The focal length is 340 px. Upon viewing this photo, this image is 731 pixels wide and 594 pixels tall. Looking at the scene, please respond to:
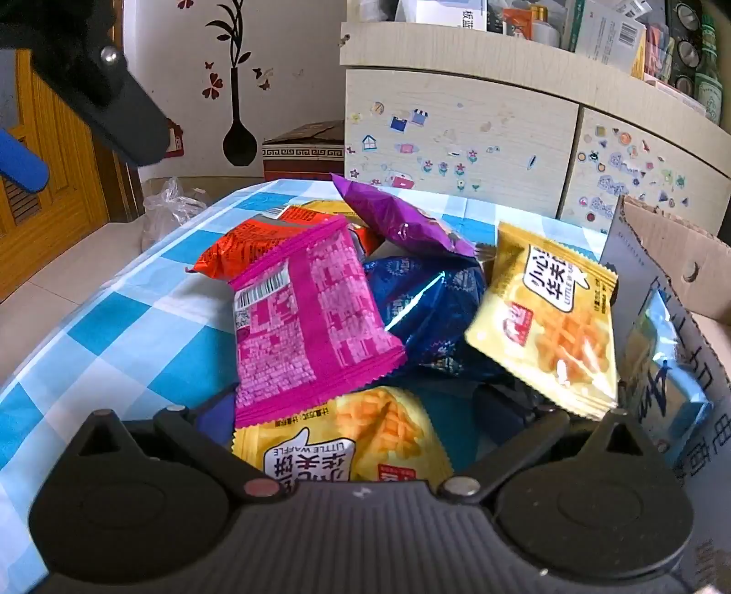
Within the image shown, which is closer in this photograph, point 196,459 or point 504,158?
point 196,459

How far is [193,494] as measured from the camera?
1.91 inches

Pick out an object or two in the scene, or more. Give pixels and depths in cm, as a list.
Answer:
- pink packet (306, 315): 14.5 cm

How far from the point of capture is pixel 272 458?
117mm

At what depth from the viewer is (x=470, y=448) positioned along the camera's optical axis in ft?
0.46

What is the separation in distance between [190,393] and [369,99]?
0.34 metres

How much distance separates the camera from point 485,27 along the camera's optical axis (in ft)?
0.83

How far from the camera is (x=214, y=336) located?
0.650 ft

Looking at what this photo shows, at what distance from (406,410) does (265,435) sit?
2.31 inches

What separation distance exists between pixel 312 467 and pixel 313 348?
0.155 ft

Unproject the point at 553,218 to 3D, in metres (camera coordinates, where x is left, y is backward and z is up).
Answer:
(-0.224, -0.341, 0.103)

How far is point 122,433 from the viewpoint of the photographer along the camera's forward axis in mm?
63

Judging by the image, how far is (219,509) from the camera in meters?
0.05

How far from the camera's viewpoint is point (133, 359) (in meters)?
0.18

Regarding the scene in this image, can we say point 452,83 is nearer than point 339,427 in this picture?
No

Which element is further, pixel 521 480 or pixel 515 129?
pixel 515 129

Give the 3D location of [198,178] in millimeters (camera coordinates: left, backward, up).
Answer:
(582, -1054, 460)

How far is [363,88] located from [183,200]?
1.807ft
